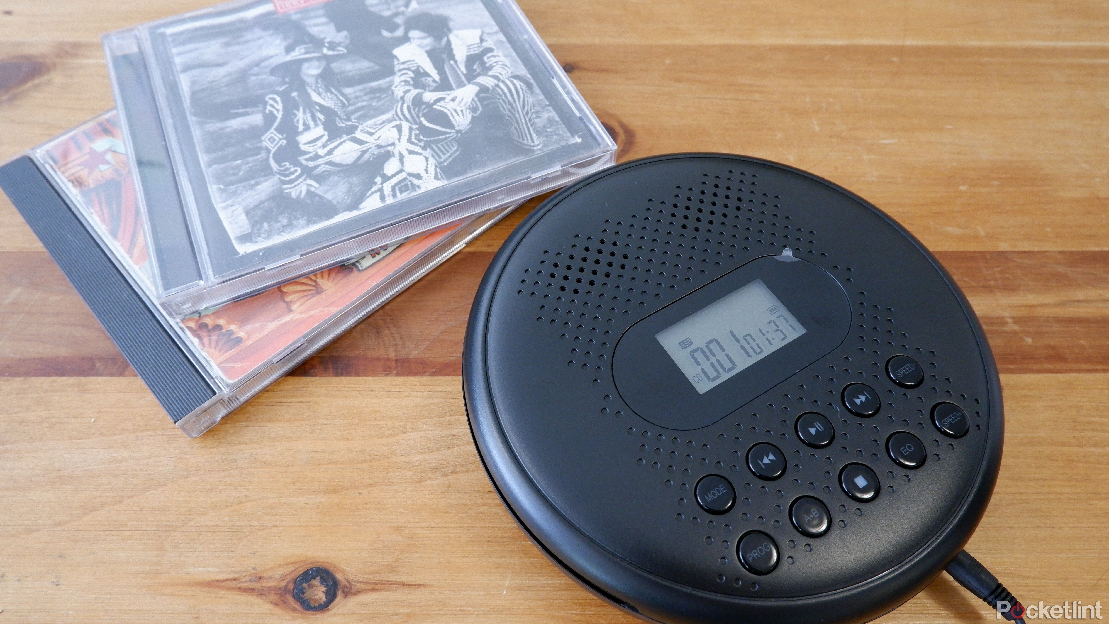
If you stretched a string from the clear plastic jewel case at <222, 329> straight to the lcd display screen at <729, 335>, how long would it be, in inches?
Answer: 5.6 inches
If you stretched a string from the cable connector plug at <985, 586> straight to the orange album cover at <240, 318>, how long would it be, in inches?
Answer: 8.2 inches
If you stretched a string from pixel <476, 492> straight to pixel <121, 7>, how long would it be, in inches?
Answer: 9.5 inches
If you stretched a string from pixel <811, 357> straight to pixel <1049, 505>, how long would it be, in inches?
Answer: 3.1 inches
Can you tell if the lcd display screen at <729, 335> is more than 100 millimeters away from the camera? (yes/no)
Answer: yes
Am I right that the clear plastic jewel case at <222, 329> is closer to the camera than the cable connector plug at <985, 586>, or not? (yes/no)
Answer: no
